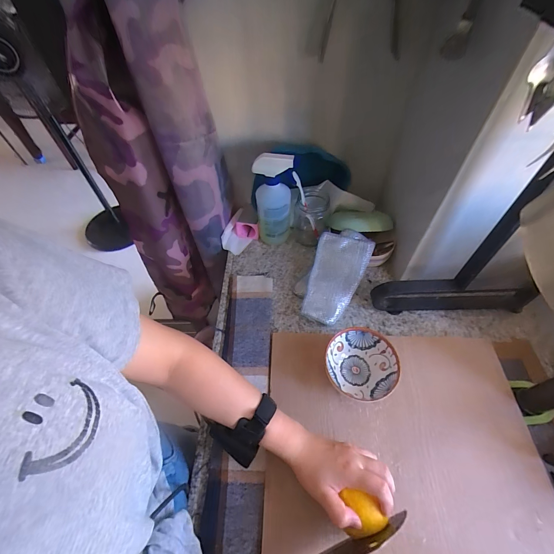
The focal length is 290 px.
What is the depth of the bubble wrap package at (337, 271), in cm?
55.9
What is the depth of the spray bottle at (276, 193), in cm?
60.0
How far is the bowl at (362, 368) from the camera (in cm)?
46.2
